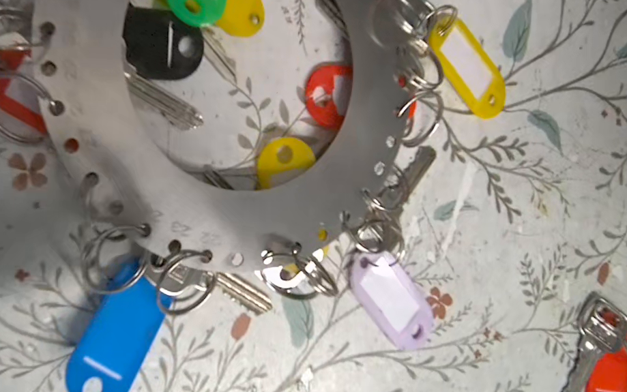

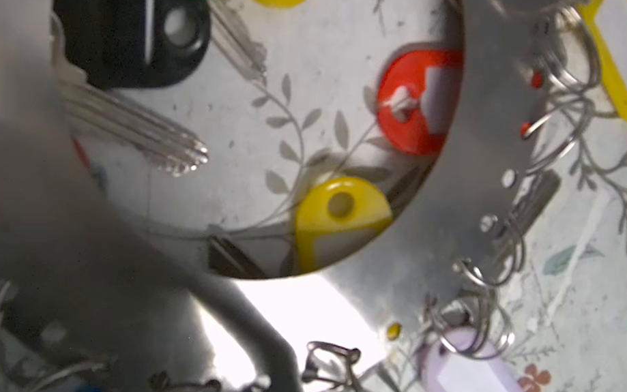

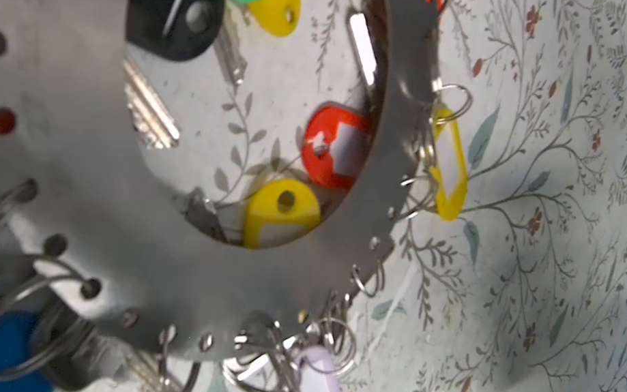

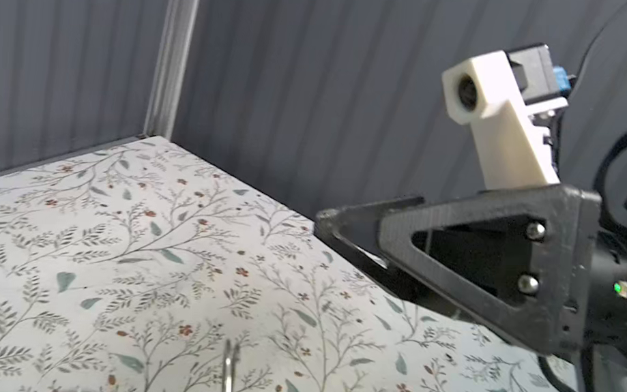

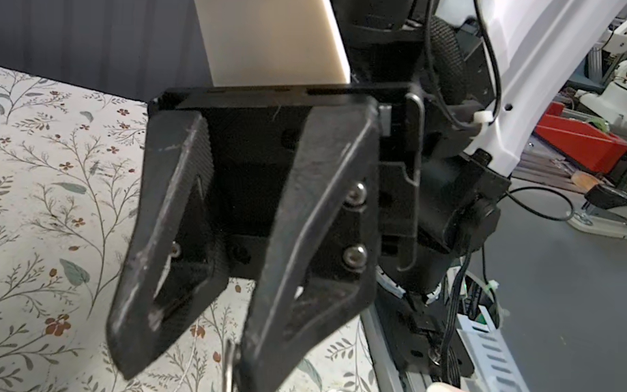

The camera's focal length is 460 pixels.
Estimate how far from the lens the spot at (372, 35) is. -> 21.4 centimeters
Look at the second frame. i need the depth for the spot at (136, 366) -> 8.6 centimeters
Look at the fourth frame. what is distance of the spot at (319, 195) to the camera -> 79.6 centimeters
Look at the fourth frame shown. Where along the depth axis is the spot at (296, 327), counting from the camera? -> 51.7 centimeters
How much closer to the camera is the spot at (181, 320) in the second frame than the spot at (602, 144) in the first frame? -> 17.2 centimeters
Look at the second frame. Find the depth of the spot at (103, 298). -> 8.1 centimeters
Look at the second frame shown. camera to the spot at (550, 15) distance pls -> 12.3 centimeters
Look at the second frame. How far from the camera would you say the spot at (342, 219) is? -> 10.9 centimeters
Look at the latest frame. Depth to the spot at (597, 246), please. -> 71.2 centimeters
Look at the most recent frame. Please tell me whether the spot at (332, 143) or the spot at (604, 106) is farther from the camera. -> the spot at (604, 106)
